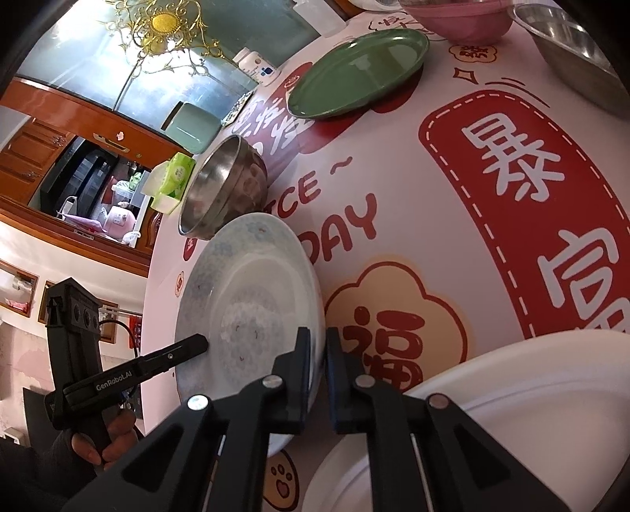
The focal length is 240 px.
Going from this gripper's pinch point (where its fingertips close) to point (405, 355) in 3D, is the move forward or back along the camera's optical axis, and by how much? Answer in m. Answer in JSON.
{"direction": "back", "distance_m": 0.022}

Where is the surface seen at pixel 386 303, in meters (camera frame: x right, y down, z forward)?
(0.037, 0.017, 0.122)

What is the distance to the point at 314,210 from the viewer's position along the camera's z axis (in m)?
0.18

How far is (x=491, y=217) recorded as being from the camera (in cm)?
9.5

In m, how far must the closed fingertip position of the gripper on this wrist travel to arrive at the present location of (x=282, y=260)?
0.06

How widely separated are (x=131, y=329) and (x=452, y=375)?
4.979 feet

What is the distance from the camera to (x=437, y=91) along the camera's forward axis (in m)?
0.13

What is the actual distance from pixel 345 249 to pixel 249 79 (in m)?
0.59

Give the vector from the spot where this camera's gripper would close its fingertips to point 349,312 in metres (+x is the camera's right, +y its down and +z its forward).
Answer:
(0.018, -0.013, 0.006)

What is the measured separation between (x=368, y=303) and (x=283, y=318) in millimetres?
55

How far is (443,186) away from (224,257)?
176 mm

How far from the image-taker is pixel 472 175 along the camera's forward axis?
0.11 m

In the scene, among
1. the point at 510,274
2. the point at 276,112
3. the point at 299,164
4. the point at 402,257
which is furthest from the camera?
the point at 276,112

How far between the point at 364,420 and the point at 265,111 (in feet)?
1.37

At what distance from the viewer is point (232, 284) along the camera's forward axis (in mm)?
195

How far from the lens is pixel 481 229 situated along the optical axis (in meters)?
0.10

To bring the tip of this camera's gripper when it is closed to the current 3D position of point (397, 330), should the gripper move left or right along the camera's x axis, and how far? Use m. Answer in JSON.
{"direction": "right", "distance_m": 0.040}

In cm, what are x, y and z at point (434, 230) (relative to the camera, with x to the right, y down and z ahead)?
(6.2, -2.1, 11.5)

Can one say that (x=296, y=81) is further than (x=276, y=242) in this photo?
Yes

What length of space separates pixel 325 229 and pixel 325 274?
0.109 ft

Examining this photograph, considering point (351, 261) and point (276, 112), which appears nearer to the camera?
point (351, 261)

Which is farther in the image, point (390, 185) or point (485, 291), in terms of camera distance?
point (390, 185)

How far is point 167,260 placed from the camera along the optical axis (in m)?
0.41

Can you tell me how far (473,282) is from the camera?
0.10m

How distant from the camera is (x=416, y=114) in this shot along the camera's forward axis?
139 mm

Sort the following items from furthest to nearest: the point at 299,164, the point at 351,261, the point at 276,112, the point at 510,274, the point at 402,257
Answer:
the point at 276,112
the point at 299,164
the point at 351,261
the point at 402,257
the point at 510,274

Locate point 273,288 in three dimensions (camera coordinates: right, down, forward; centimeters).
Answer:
(-2.8, 1.2, 16.0)
